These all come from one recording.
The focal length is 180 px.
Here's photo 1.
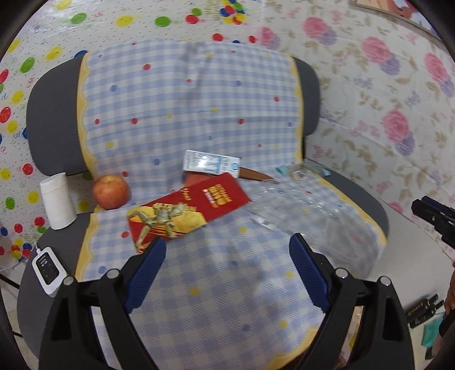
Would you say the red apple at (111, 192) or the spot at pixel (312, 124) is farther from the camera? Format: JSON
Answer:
{"estimate": "spot at pixel (312, 124)"}
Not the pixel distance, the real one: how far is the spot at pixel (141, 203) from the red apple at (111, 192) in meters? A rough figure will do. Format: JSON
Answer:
{"estimate_m": 0.07}
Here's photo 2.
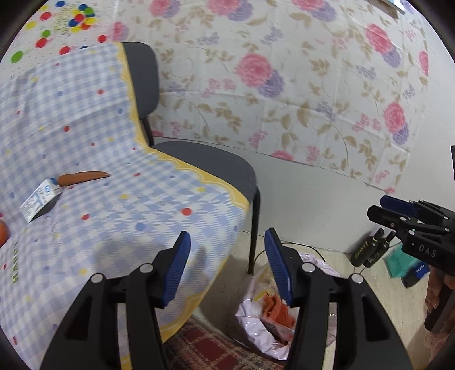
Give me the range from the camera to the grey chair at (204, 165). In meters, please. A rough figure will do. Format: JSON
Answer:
{"estimate_m": 0.37}
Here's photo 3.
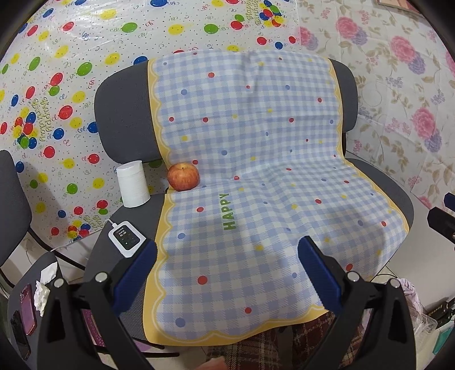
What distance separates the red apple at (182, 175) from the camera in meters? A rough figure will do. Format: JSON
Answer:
{"estimate_m": 0.42}
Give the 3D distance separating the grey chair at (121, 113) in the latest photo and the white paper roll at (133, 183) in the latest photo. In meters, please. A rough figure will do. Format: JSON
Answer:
{"estimate_m": 0.19}
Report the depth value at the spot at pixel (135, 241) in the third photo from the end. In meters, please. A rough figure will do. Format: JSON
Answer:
{"estimate_m": 0.24}
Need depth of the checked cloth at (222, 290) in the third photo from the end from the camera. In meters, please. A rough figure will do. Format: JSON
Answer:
{"estimate_m": 0.18}
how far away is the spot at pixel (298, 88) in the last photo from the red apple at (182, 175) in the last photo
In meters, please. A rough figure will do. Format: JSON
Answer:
{"estimate_m": 0.41}
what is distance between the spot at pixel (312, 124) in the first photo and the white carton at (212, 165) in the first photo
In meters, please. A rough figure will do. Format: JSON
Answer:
{"estimate_m": 0.38}
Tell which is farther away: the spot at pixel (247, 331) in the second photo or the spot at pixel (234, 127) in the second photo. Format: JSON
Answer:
{"estimate": "spot at pixel (234, 127) in the second photo"}
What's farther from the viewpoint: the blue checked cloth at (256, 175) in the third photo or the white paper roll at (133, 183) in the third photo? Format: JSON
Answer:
{"estimate": "blue checked cloth"}
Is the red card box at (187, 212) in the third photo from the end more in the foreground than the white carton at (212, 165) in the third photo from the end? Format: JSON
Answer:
{"estimate": true}
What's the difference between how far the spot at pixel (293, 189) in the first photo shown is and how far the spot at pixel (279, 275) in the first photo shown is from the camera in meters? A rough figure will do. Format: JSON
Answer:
{"estimate_m": 0.19}
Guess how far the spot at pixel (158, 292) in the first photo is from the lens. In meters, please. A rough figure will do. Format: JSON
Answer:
{"estimate_m": 0.18}
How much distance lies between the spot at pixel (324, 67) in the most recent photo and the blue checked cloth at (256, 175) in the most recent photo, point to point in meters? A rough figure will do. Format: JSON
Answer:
{"estimate_m": 0.44}
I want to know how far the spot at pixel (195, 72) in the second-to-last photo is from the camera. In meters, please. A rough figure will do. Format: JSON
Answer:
{"estimate_m": 0.48}
